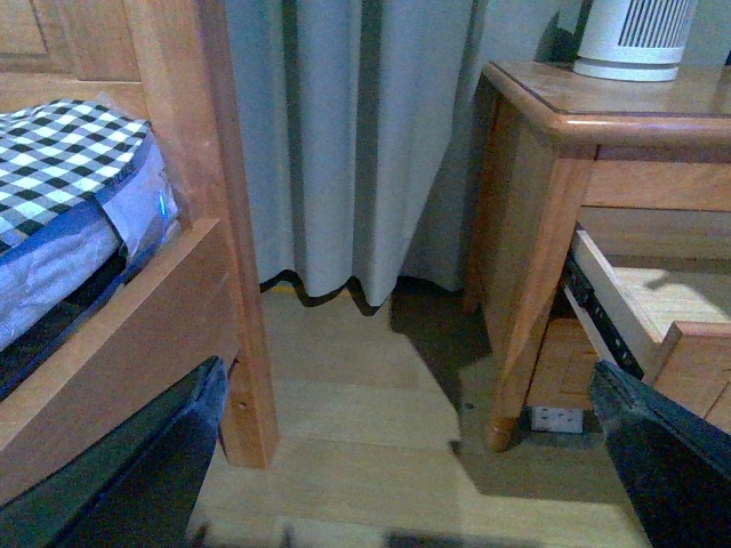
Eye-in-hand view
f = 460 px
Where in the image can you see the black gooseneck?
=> not in this picture
Find a wooden floor. Give the pixel, then the depth in inches.
=> column 377, row 394, 30.5 in
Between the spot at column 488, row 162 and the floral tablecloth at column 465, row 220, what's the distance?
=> can't see any floral tablecloth
